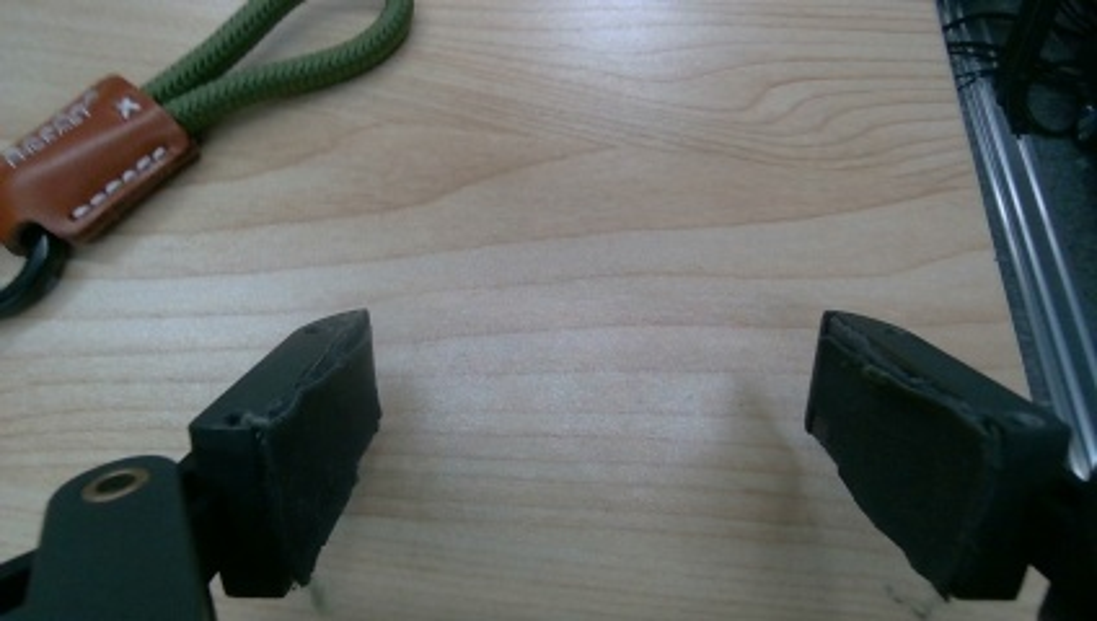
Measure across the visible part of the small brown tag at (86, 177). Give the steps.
True size ≈ 2.3 cm
Edges: (45, 122), (118, 219)
Size in pixels = sqrt((118 - 45)^2 + (219 - 122)^2) = 121 px
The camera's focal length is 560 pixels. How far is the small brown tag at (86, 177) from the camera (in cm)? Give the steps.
Depth = focal length * true size / size in pixels = 560 * 2.3 / 121 = 10.6 cm
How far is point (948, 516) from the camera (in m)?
0.065
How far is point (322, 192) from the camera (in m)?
0.123
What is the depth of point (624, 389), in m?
0.109
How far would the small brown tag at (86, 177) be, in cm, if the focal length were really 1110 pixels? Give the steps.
Depth = focal length * true size / size in pixels = 1110 * 2.3 / 121 = 21.1 cm
